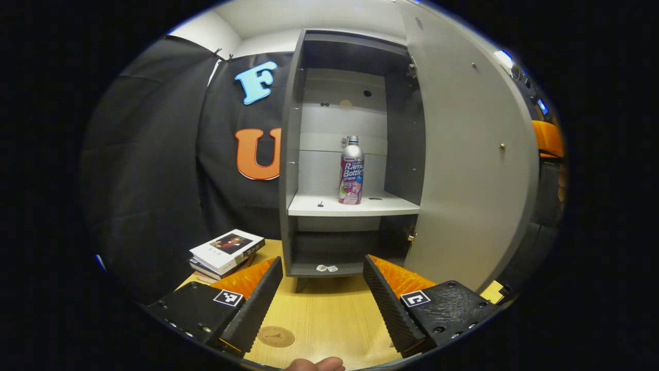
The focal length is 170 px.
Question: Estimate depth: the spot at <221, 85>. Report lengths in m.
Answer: The camera is 0.618 m from the spot at <221, 85>.

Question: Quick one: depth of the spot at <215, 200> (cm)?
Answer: I'd say 74.1 cm.

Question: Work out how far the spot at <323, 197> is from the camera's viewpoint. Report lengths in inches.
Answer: I'd say 18.9 in.

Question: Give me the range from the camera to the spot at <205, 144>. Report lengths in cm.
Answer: Close to 66.0 cm.

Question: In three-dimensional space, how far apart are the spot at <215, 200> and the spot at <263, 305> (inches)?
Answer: 34.3 in or so.

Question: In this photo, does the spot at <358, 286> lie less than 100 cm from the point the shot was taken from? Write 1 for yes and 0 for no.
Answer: 1

